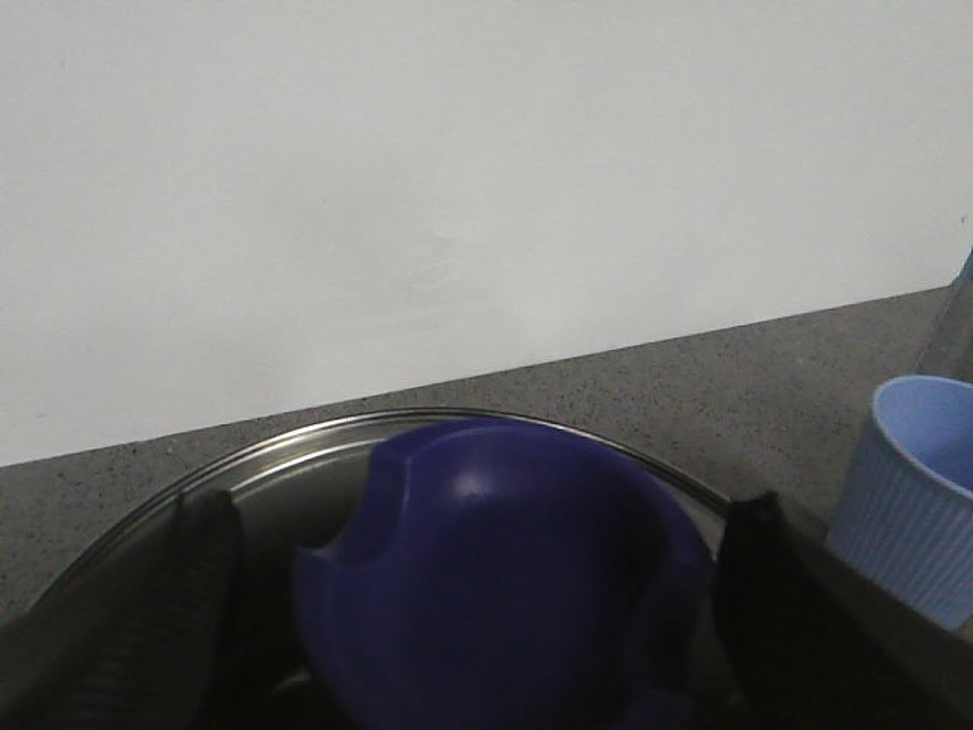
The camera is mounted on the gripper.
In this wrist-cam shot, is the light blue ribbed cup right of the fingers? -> yep
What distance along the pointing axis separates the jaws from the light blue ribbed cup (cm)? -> 15.3 cm
